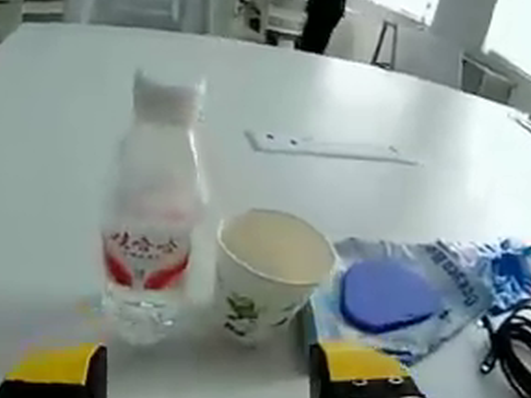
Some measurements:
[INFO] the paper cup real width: 6.8 cm
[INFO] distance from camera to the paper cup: 25.8 cm
